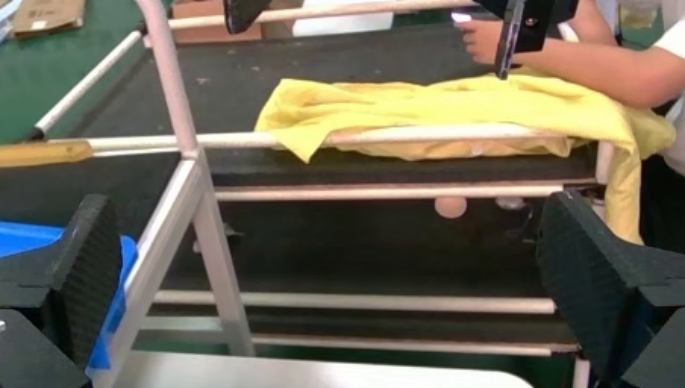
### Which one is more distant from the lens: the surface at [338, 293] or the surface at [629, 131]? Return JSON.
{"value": "surface at [338, 293]"}

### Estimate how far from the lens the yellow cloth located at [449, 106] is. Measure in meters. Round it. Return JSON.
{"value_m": 1.2}

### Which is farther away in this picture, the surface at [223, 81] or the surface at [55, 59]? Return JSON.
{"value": "surface at [55, 59]"}

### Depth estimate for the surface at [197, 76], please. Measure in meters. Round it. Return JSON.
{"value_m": 1.6}

